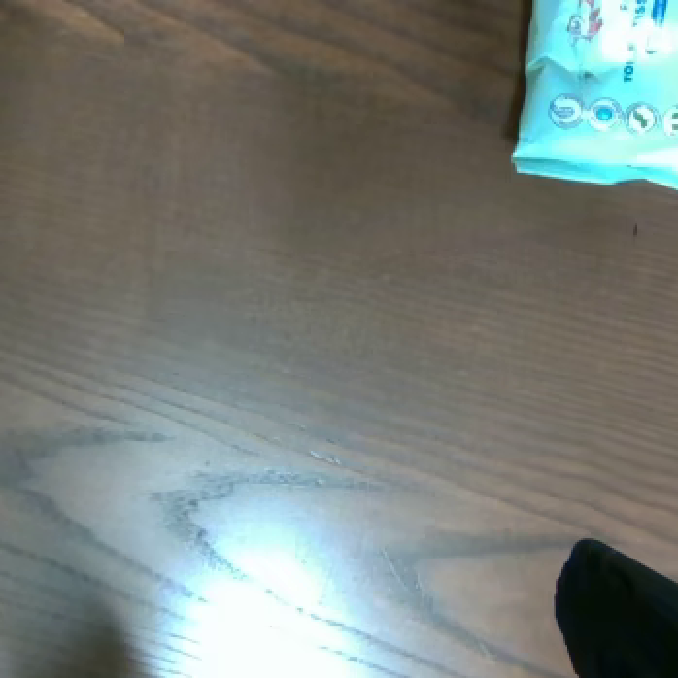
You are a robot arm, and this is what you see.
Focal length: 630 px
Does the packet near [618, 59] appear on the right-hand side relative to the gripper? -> Yes
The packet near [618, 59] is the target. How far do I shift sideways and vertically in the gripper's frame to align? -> Right by 15.1 centimeters, up by 6.7 centimeters
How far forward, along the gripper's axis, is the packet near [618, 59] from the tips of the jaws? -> ~21.3 centimeters
